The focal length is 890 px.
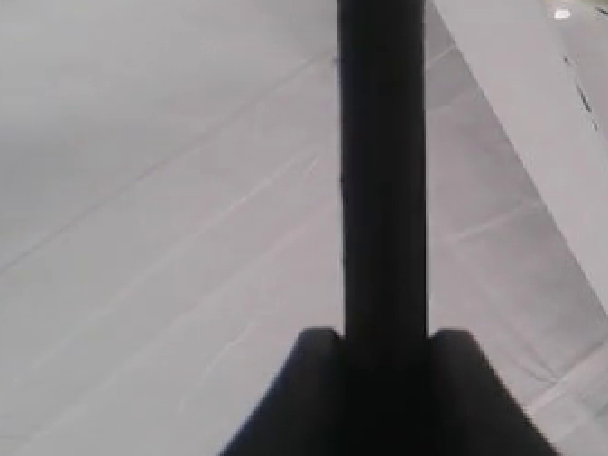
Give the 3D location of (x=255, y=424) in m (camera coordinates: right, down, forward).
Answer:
(-0.005, 0.020, 0.093)

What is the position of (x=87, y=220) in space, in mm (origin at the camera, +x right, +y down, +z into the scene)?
(-153, -6, 650)

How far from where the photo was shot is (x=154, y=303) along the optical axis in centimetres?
68.5

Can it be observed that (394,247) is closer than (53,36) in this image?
Yes

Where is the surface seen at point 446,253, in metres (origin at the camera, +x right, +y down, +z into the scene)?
(0.114, 0.020, 0.710)

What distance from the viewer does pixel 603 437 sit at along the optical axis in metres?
0.83

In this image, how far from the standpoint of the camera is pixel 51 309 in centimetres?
67.6

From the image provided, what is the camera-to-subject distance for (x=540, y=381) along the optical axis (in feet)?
2.58

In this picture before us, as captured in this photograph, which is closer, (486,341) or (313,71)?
(313,71)

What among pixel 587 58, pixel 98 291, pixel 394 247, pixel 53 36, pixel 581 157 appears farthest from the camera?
pixel 98 291

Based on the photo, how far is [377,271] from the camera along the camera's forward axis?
10.1cm

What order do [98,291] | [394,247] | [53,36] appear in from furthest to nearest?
[98,291]
[53,36]
[394,247]

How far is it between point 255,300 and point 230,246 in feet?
0.17

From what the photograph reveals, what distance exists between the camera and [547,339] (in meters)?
0.77

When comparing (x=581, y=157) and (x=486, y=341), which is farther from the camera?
(x=486, y=341)

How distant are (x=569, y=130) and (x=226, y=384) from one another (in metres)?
0.38

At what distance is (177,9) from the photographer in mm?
587

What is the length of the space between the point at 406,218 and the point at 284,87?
536 mm

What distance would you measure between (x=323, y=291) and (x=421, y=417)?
0.60 metres

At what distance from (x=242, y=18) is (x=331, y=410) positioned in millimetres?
530

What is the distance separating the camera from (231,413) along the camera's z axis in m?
0.74

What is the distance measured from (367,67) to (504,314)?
674mm

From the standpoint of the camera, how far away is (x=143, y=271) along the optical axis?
26.49 inches
